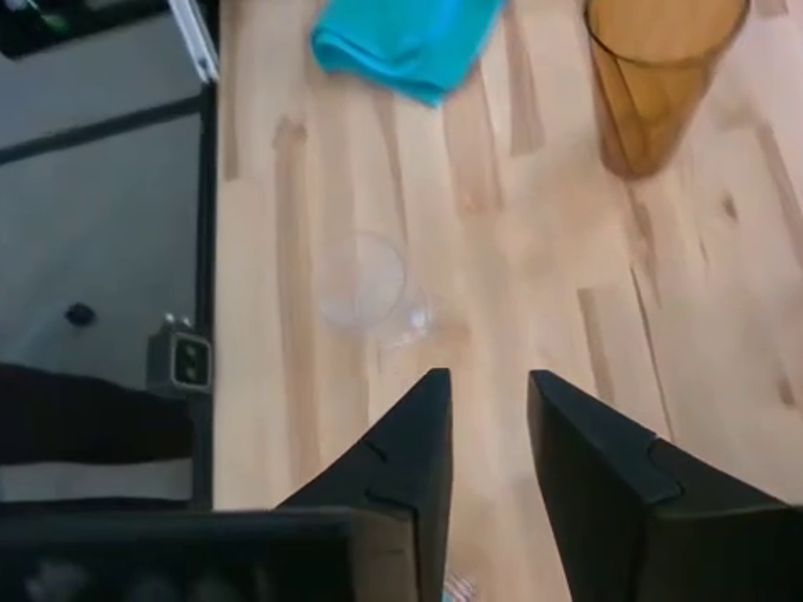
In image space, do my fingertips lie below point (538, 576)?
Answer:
no
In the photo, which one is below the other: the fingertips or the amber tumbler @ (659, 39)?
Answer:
the fingertips
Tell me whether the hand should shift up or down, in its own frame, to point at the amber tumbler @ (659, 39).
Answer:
up
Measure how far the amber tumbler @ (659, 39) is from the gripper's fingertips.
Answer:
362 millimetres
